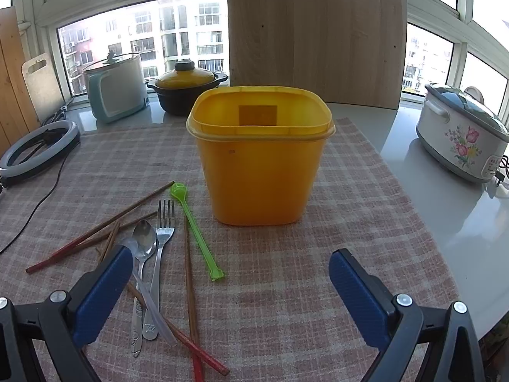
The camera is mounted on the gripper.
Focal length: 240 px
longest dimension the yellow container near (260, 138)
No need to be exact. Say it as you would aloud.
One hundred seventy-three millimetres
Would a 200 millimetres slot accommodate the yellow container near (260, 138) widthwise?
Yes
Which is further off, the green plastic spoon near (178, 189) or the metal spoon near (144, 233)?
The green plastic spoon
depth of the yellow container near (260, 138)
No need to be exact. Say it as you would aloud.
One hundred ninety-seven millimetres
